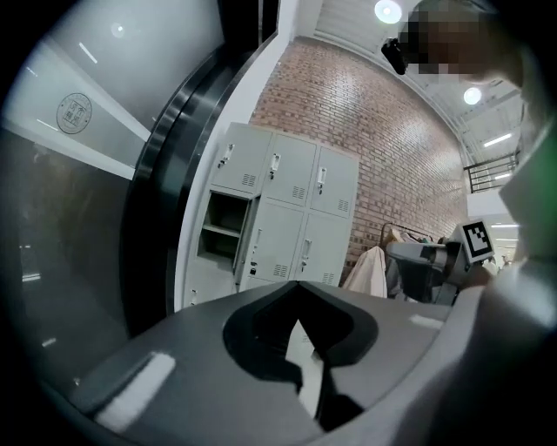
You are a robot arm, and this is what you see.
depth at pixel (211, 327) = 1.8 in
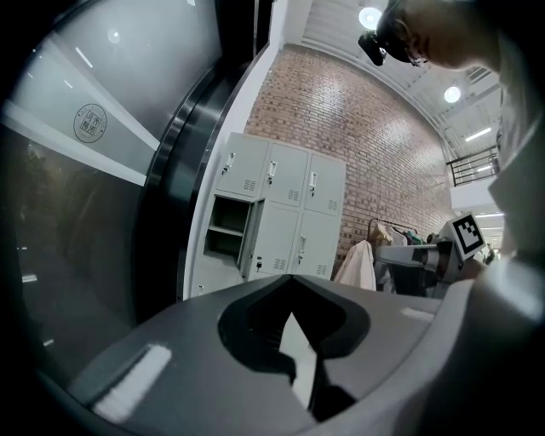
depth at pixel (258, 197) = 29.4 in
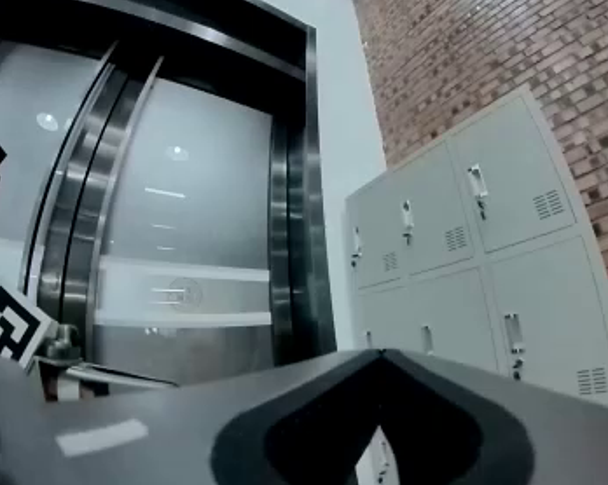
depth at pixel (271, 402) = 2.8 in
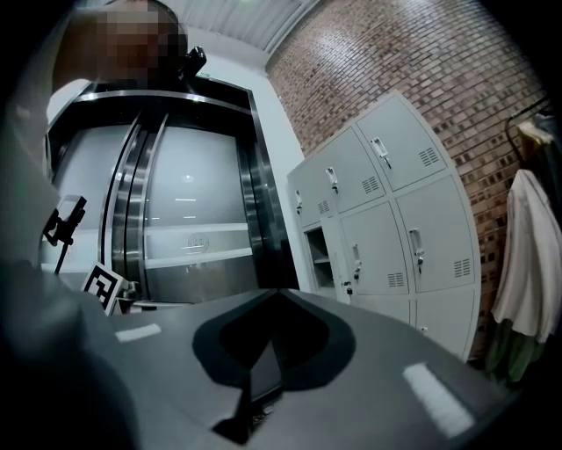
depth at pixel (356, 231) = 22.6 in
